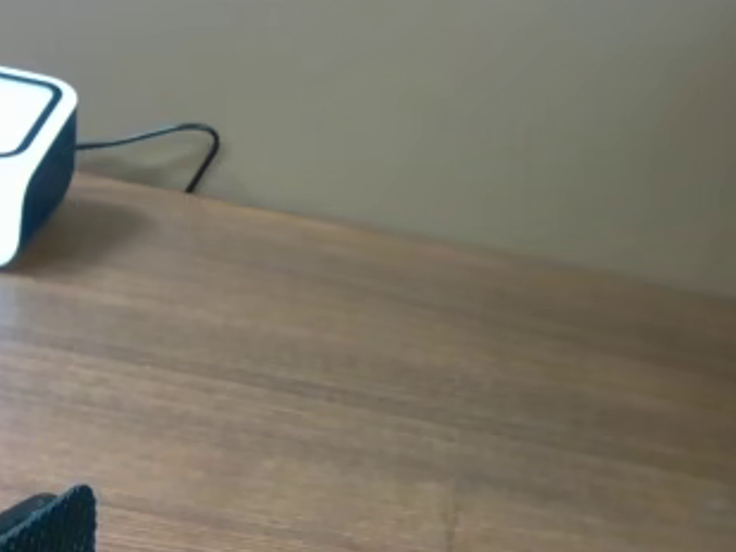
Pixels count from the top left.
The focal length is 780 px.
Q: Give the depth of the point at (527, 53) relative to the camera.
A: The point at (527, 53) sits about 22.5 inches away.
Q: What's the z-distance of the point at (3, 234) from the camera?
A: Close to 18.7 inches.
Q: Depth check: which is nearer the camera, the point at (113, 327) or the point at (313, 115)?
A: The point at (113, 327) is in front.
Q: 6 inches: is the point at (377, 493) farther than that from the camera?
A: yep
Q: Give the depth of the point at (651, 251) relative to the camera.
A: 25.2 inches or so.
